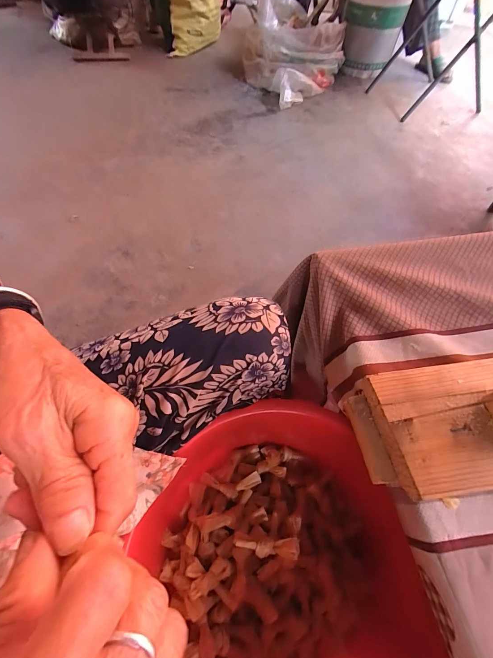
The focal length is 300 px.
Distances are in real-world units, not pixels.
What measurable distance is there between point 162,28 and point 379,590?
249.6 centimetres

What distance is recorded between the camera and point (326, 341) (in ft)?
1.07

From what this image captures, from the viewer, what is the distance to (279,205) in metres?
0.97

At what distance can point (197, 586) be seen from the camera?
0.36 meters

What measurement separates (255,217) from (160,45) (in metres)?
1.62

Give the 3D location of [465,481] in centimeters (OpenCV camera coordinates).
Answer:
(14.8, 10.2, 21.2)

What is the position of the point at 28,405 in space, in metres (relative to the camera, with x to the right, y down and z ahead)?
(-0.098, 0.034, 0.134)

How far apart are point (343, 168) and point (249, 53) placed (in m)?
0.87

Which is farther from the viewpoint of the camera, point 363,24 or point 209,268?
point 363,24

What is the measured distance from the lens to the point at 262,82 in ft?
4.30

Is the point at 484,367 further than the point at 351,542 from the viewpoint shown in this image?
No

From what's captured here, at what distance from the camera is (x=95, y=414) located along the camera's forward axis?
143 mm

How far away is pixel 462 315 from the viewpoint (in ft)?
1.05

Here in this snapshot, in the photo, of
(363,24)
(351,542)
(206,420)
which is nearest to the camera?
(206,420)

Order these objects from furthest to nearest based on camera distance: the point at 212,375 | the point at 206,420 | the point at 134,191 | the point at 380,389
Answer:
the point at 134,191 > the point at 206,420 > the point at 212,375 > the point at 380,389

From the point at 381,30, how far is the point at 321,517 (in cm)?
183.4

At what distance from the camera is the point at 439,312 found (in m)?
0.32

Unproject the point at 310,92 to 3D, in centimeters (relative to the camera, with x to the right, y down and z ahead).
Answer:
(28.5, -105.2, 127.6)

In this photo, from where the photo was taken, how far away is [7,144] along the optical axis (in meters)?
1.19

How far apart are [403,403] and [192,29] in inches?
85.07

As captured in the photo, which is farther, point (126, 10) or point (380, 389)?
point (126, 10)

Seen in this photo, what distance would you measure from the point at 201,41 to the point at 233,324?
210.5 cm

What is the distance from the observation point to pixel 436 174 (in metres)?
1.02
